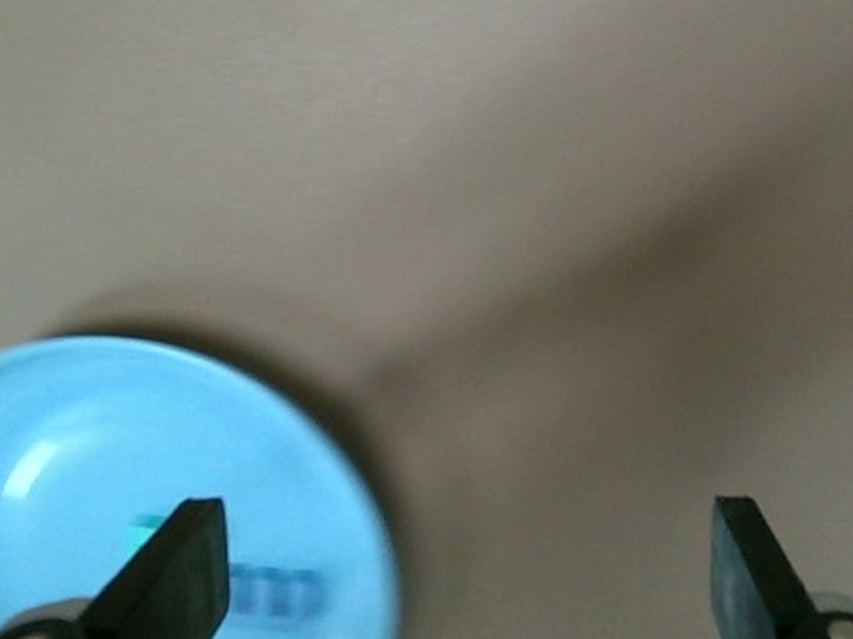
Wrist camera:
[request] Looking down from my wrist, is the blue plate seen at (35, 465) off to my left? Write 1 for yes and 0 for no.
[reply] 1
[request] Camera distance of the blue plate seen at (35, 465) in cm?
[reply] 31.3
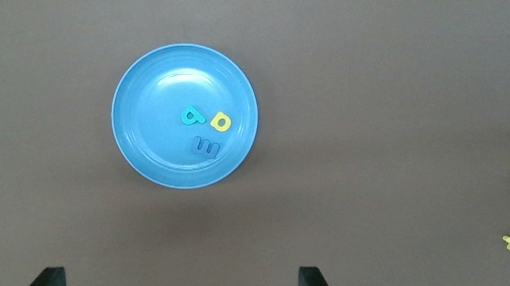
[request] Camera distance of the blue plate seen at (186, 117) in cm?
[reply] 54.6
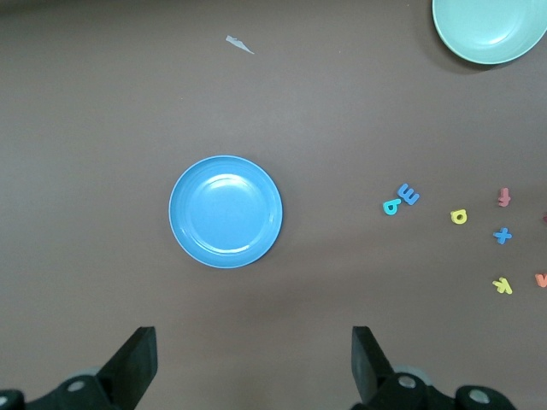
[request] Camera distance of the blue plate seen at (225, 204) in cm?
[reply] 59.3
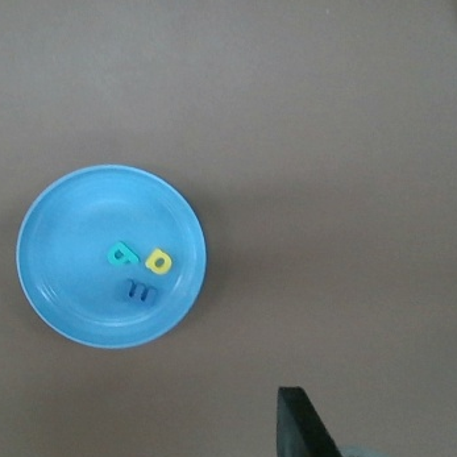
[request] Camera distance of the blue plate seen at (91, 233) in cm?
[reply] 54.9
